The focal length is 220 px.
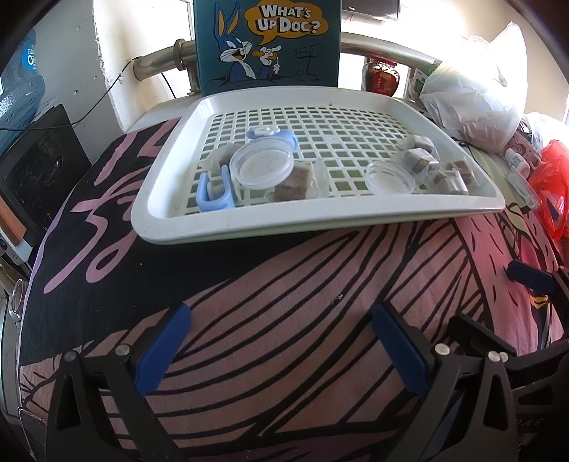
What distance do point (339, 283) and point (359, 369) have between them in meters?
0.052

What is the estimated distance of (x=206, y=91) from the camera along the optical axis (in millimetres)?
318

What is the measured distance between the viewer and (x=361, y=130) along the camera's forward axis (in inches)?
8.76

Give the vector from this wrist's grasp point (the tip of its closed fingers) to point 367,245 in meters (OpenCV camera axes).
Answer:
(0.057, -0.031, 0.008)

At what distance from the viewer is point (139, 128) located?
0.958 feet

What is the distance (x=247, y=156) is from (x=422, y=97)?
1.364 ft

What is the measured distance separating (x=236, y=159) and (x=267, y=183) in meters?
0.030

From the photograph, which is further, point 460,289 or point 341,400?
point 460,289

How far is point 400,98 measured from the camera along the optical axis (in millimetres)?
412

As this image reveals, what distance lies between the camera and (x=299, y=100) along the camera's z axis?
0.853ft

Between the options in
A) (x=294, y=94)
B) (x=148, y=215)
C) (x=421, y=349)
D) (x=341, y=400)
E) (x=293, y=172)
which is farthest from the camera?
(x=294, y=94)

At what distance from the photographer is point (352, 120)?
0.239 meters

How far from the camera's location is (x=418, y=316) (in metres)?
0.107

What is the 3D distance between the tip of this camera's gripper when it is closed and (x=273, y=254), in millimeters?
26

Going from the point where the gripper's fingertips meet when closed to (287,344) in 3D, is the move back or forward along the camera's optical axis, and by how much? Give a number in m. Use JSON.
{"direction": "back", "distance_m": 0.028}

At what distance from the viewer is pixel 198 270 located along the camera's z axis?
5.05 inches

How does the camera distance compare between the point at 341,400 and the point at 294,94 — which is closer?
the point at 341,400

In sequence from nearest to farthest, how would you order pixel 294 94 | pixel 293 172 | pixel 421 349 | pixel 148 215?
pixel 421 349, pixel 148 215, pixel 293 172, pixel 294 94

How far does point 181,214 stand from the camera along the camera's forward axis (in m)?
0.143

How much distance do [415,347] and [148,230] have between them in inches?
5.44

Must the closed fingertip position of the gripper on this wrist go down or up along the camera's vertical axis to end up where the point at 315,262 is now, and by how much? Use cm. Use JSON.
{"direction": "up", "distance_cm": 2.1}

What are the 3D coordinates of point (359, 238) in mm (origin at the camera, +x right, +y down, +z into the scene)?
(52, -1, 142)

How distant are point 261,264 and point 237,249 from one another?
0.019 meters

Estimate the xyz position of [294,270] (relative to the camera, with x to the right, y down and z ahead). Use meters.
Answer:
(0.008, 0.018, 0.129)

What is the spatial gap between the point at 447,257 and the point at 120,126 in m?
0.535

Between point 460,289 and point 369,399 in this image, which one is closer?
point 369,399

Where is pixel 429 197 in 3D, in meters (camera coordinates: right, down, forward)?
(0.094, -0.028, 0.115)
